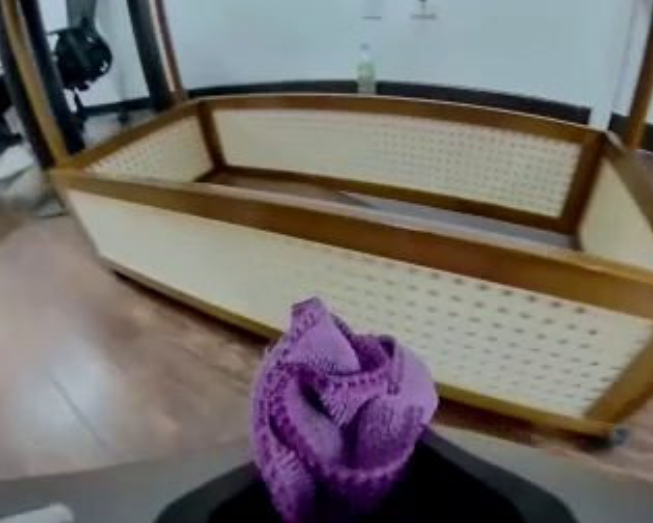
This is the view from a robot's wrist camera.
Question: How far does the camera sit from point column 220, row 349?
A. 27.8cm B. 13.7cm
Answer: A.

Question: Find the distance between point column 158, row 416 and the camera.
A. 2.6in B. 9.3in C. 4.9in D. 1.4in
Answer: B.

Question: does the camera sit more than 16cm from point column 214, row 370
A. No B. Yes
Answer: B.

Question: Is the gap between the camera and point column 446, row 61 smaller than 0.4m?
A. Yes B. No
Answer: B.

